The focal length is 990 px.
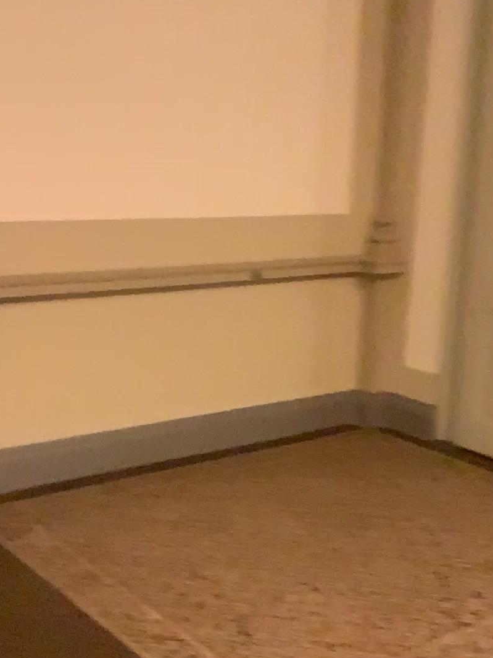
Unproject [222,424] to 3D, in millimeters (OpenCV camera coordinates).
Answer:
(-117, 469, 4816)

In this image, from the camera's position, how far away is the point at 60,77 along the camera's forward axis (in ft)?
13.5

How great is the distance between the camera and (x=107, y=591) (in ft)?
10.5

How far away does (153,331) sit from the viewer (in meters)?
4.58

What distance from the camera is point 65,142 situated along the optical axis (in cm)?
417

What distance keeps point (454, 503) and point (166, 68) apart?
7.35 ft

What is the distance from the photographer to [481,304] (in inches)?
181

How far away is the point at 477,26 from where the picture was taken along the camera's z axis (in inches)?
177

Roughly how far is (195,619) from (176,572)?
1.16ft

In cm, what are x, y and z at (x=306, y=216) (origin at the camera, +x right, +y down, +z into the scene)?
(30, -56, 501)

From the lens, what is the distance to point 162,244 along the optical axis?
14.8 feet

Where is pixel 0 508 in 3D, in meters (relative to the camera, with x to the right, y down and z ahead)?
(-0.99, 0.72, 3.96)

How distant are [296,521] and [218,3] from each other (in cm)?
231

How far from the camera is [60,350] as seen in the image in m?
4.31

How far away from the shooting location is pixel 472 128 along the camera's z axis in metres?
4.54
